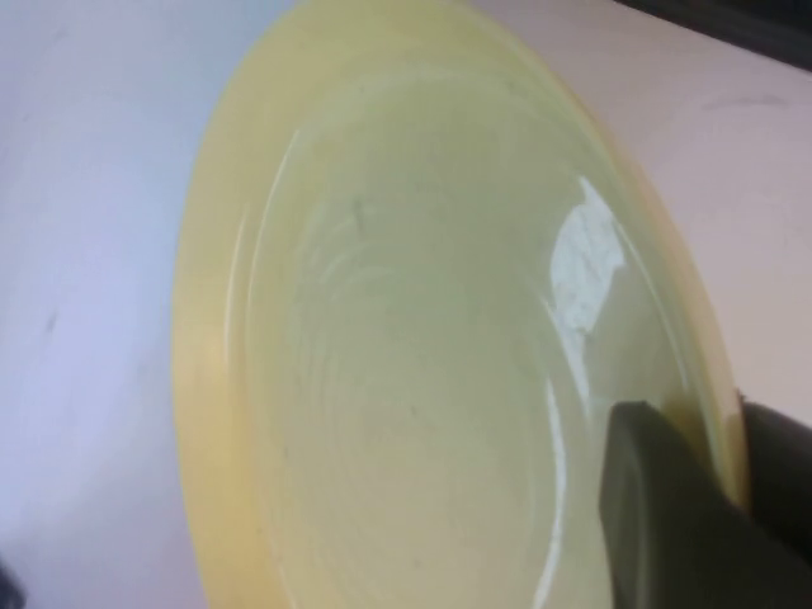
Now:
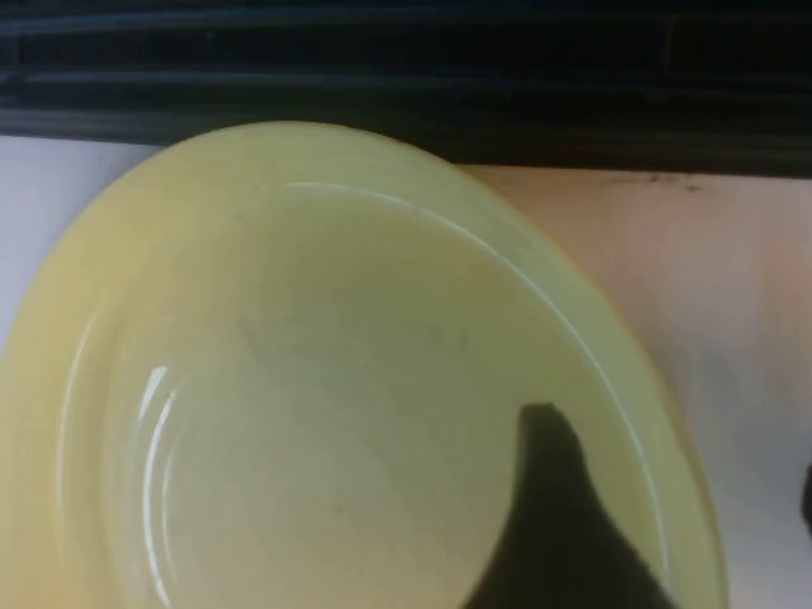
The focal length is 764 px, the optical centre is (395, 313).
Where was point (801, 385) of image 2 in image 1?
out of view
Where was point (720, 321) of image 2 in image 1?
out of view
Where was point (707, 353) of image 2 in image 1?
out of view
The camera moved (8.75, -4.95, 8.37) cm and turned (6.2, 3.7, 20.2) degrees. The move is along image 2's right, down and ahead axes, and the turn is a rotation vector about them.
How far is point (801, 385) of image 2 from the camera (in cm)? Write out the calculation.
Same point in image 1: out of view, so can't triangulate
Estimated depth ≈ 14.4 cm
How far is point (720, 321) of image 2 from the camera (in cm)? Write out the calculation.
Same point in image 1: out of view, so can't triangulate
Estimated depth ≈ 15.1 cm
